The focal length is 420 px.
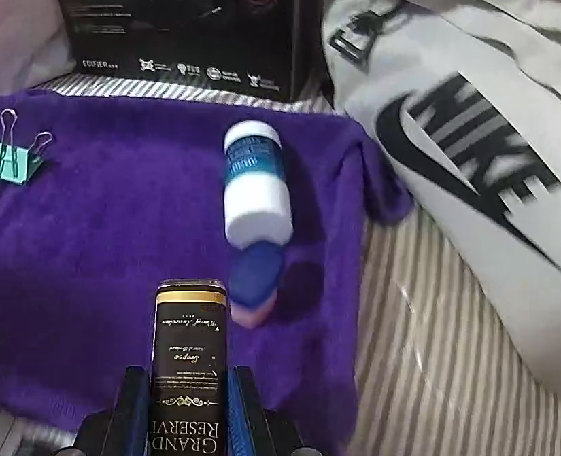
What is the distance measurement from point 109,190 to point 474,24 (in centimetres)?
24.7

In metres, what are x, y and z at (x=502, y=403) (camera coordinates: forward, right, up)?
(0.190, 0.126, -0.088)

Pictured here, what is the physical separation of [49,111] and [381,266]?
0.26m

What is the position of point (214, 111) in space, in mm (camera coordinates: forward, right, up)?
(262, -40, 76)

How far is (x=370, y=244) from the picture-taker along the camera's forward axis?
0.811 feet

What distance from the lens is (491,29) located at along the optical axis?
0.626 ft

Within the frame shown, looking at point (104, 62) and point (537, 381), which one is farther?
point (104, 62)

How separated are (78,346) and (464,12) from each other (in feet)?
0.93

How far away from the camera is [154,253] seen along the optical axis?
22.4cm

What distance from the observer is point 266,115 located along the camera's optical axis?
0.845 ft

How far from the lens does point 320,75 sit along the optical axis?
341 mm

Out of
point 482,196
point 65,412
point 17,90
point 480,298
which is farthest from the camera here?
point 17,90

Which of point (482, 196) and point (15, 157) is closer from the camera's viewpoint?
point (482, 196)

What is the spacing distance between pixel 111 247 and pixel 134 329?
0.183ft

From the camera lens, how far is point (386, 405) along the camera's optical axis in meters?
0.19

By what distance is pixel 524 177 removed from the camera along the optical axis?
0.570 feet

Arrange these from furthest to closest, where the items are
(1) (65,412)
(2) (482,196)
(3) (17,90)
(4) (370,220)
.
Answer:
(3) (17,90) > (4) (370,220) > (2) (482,196) > (1) (65,412)

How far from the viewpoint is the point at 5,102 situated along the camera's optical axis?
0.895 feet

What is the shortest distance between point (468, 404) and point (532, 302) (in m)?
0.06

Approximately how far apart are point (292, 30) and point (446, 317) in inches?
8.51

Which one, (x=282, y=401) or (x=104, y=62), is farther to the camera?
(x=104, y=62)

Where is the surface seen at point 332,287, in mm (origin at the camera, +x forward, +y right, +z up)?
(191, 24, -27)

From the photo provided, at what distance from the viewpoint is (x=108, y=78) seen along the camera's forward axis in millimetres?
350
